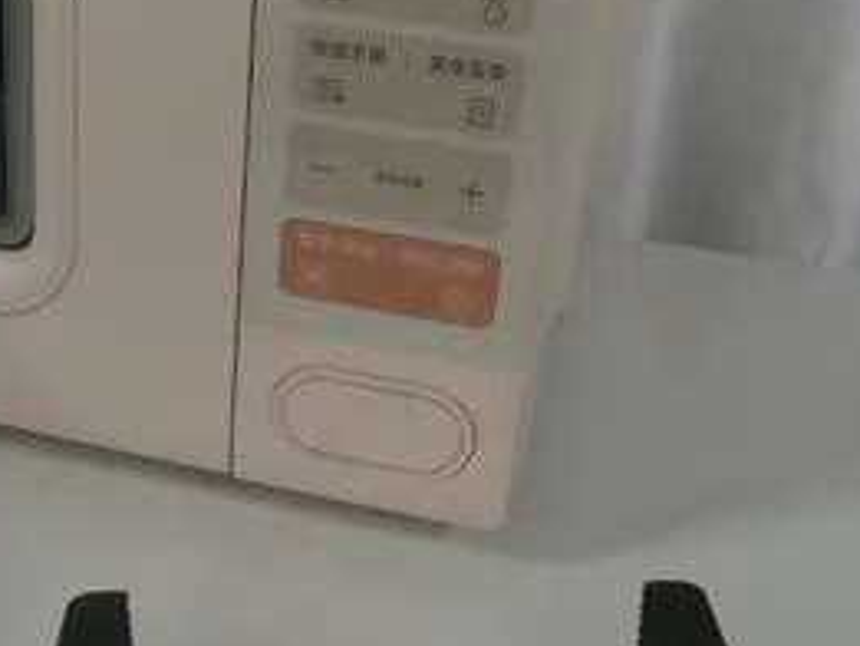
- the cream oval button distance from lens: 36.2 cm
- longest extent of the cream oval button: 5.7 cm
